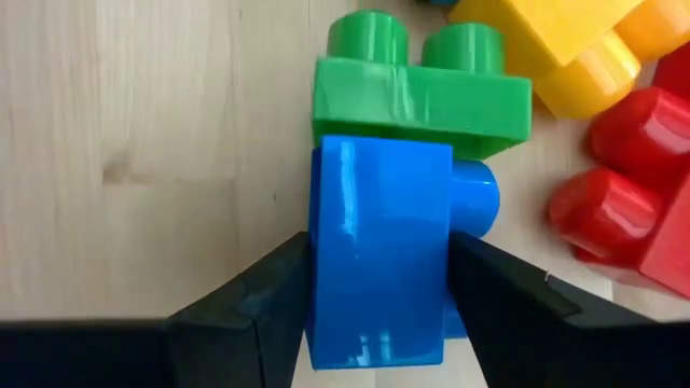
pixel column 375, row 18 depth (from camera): 4 inches
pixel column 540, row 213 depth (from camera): 5 inches
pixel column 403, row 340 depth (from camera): 4 inches
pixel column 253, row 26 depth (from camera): 5 inches
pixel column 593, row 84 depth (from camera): 4 inches
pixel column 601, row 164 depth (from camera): 5 inches
